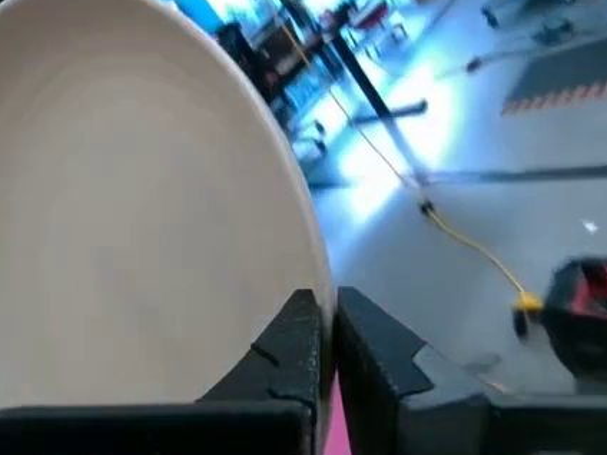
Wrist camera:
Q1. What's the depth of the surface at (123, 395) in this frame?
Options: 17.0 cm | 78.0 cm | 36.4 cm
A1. 17.0 cm

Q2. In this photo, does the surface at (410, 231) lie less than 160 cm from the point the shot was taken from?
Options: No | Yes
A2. No

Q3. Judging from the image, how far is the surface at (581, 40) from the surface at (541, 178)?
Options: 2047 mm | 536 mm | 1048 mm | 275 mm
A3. 1048 mm

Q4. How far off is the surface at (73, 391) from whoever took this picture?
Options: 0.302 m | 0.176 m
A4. 0.176 m

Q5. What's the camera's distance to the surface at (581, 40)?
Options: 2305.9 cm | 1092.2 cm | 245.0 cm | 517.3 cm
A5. 245.0 cm

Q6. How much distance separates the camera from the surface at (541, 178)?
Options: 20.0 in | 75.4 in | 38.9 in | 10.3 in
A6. 75.4 in

